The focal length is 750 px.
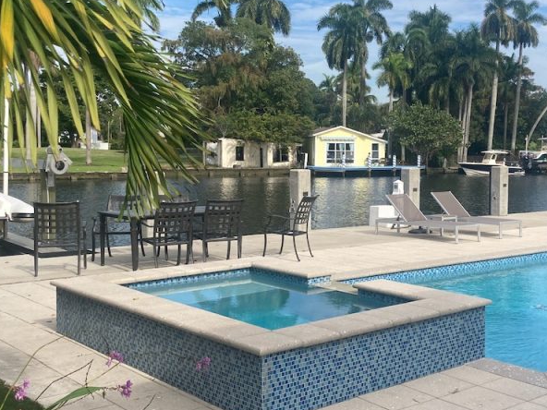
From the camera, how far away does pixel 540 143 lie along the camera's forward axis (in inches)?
2599

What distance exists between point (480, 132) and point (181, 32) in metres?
27.5

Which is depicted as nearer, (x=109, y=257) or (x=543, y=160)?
(x=109, y=257)

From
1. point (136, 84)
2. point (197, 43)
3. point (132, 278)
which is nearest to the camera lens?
point (136, 84)

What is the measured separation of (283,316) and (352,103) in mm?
60851

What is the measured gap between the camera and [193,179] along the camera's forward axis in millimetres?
3686

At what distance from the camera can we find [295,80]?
5479 centimetres

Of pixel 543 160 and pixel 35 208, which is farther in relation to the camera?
pixel 543 160

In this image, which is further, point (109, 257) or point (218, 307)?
point (109, 257)

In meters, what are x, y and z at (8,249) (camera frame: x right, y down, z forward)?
(-4.33, 0.73, 12.89)

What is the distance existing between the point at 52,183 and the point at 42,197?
249 centimetres

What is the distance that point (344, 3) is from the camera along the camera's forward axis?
62.1 m

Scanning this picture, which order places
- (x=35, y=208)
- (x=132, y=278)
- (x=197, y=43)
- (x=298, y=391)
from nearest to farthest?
(x=298, y=391), (x=132, y=278), (x=35, y=208), (x=197, y=43)

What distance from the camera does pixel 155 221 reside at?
9966 mm

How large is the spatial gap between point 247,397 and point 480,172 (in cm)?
5363

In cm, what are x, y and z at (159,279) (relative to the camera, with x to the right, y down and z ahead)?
(-119, 78, 806)

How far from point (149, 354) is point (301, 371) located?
145 cm

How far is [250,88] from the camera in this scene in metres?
53.8

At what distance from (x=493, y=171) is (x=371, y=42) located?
47.8 metres

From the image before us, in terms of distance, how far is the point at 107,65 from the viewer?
9.89 feet

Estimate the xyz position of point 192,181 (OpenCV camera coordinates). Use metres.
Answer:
(-0.39, -0.11, 3.68)

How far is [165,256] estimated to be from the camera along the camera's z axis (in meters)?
10.8

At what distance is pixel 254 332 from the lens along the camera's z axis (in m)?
5.12
